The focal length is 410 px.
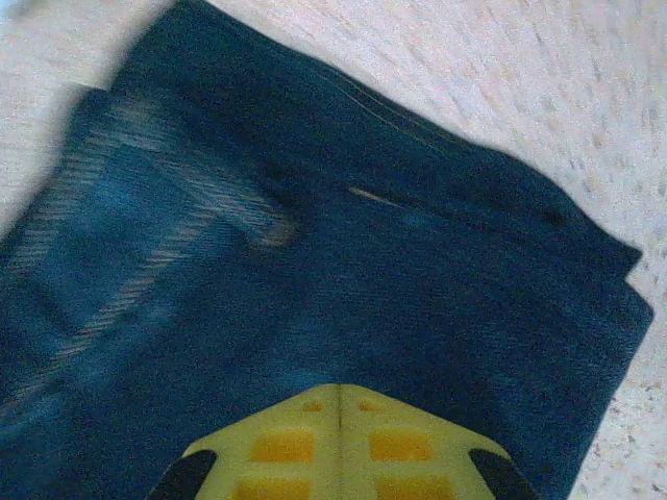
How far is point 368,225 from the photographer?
172 millimetres

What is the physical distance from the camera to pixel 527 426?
145 millimetres

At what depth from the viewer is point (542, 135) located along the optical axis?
0.160 meters

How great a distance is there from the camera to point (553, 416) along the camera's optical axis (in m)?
0.146

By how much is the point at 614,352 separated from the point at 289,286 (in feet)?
0.404

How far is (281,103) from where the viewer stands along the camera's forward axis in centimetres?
18.8

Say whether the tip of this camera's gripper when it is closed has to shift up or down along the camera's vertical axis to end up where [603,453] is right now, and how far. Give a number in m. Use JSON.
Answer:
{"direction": "down", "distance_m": 0.035}

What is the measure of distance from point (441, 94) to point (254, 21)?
0.320 ft

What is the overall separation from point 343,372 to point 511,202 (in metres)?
0.093

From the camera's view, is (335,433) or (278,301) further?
(278,301)

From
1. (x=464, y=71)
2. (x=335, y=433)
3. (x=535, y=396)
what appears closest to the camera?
(x=335, y=433)

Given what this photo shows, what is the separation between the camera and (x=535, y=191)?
15.7 centimetres

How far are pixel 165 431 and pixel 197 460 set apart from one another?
0.109 metres

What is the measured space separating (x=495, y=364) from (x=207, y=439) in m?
0.118

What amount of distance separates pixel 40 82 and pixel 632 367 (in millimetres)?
304

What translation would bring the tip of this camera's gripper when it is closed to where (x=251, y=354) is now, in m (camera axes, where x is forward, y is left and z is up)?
(0.065, 0.034, -0.004)

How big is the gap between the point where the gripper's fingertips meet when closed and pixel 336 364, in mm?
65

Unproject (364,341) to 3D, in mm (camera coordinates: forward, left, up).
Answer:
(161, -11, -34)

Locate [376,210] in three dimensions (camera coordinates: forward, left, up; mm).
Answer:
(172, -18, 18)

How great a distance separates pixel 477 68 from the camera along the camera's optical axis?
6.66 inches

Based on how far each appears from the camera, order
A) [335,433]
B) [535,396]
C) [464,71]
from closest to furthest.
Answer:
[335,433] < [535,396] < [464,71]

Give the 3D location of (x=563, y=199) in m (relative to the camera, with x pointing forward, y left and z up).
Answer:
(0.154, -0.087, 0.021)

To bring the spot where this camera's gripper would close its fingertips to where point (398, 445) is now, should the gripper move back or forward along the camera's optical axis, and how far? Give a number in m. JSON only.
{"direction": "back", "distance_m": 0.022}

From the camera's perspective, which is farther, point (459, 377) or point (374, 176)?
point (374, 176)

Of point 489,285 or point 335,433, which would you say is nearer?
point 335,433

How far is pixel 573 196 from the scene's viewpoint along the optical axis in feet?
0.507

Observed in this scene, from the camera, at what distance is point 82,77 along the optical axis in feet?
0.693
